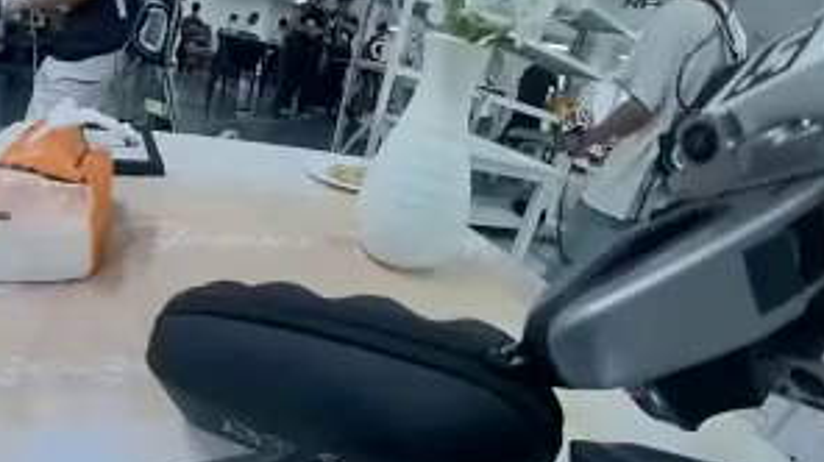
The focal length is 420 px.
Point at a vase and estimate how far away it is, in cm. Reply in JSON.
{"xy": [424, 185], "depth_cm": 34.4}
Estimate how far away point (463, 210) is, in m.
0.373
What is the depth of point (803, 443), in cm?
123.2
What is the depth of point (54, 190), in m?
0.195
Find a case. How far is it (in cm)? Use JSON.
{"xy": [352, 393], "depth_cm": 10.4}
